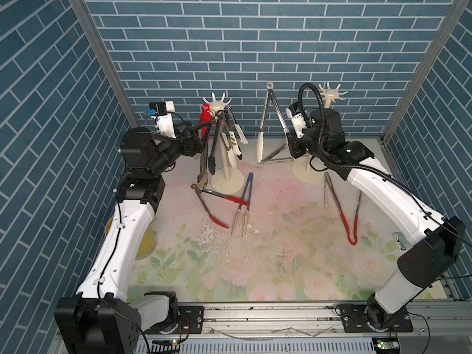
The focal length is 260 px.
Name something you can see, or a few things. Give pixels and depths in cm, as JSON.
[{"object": "black silicone tongs", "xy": [224, 119], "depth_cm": 75.8}, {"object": "blue wooden tip tongs", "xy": [250, 175], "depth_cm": 108.4}, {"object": "red tip grey tongs", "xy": [237, 200], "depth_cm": 100.4}, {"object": "steel tongs red handles", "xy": [354, 241], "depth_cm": 90.5}]
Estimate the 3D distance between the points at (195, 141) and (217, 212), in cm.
44.2
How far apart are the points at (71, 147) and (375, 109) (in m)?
1.182
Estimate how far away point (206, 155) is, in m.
0.832
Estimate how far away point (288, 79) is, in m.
1.026
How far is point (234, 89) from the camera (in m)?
1.062
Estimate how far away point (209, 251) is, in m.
0.886
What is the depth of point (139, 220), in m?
0.488
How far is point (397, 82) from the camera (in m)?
1.056
